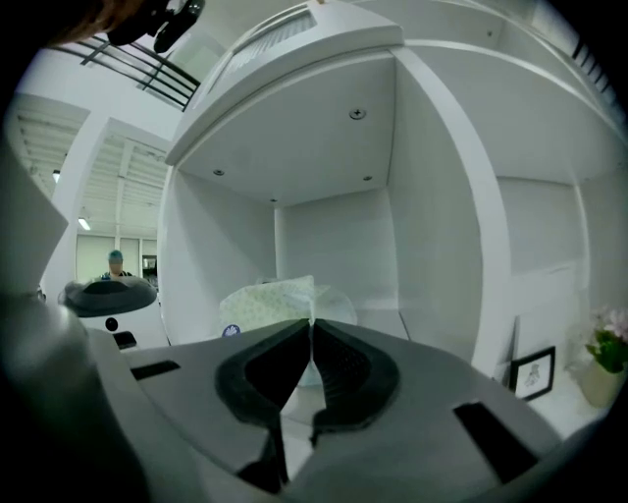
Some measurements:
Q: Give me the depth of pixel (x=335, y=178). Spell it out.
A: twenty-two centimetres
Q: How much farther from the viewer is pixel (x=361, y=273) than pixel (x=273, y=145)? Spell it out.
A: thirteen centimetres
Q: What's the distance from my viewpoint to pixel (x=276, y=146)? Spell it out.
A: fourteen centimetres
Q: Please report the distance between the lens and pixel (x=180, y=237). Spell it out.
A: fifteen centimetres
